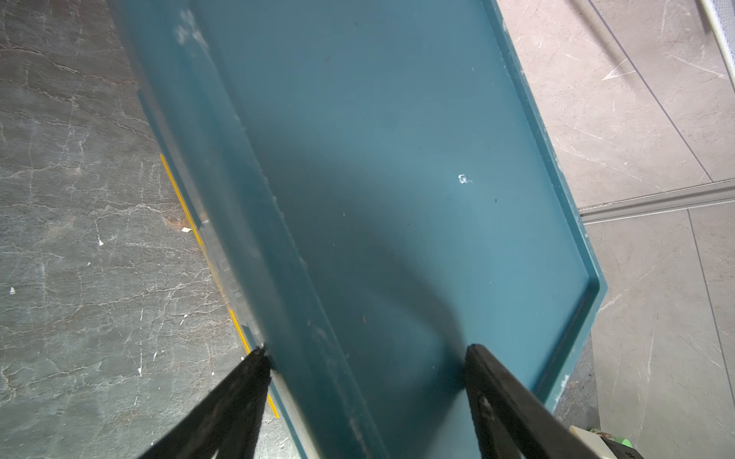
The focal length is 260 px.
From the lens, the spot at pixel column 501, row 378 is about 8 cm away.
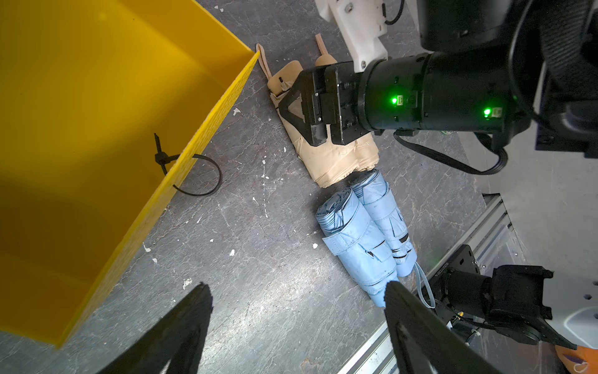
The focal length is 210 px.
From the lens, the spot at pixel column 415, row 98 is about 15 cm away.
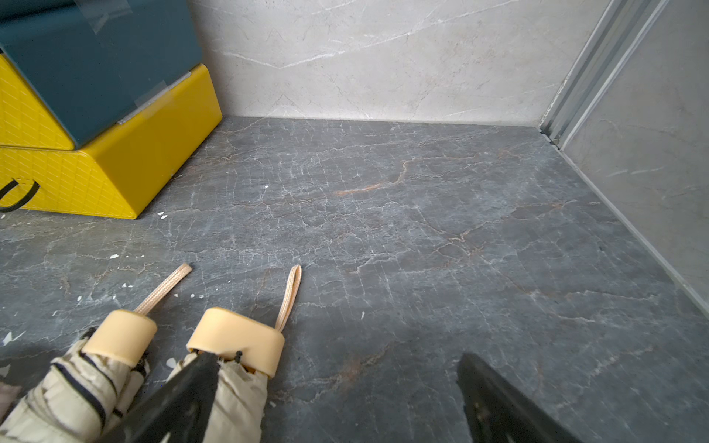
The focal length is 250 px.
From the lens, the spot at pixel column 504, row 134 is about 37 cm away.
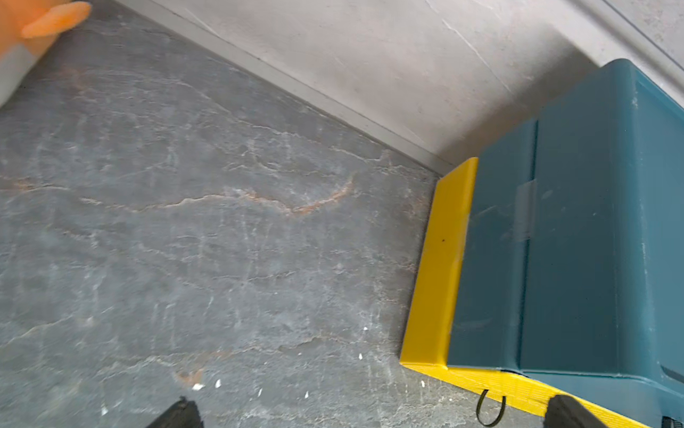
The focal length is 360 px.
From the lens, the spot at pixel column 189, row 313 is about 30 cm away.
